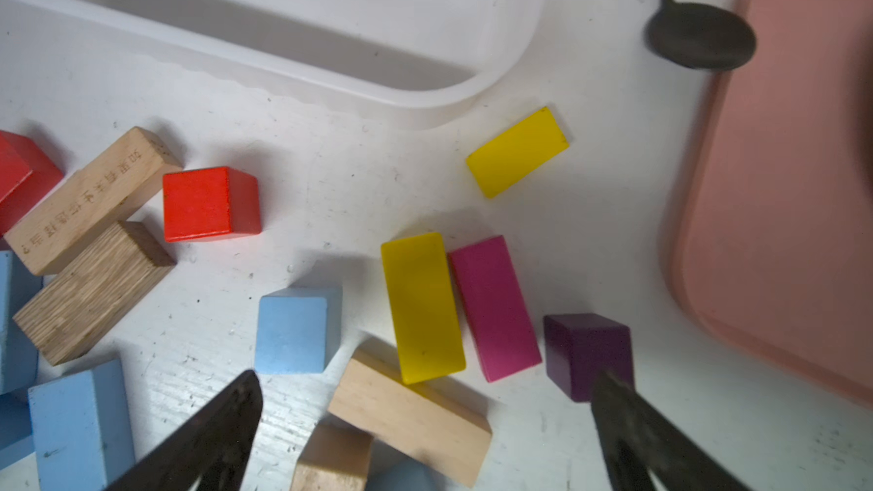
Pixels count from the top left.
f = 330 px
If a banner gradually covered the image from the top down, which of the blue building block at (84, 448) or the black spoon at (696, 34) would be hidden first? The black spoon.
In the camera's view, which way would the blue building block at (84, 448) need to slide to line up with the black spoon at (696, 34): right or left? Right.
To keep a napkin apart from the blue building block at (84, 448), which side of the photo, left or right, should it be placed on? Right.
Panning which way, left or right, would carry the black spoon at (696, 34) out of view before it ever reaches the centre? Left.
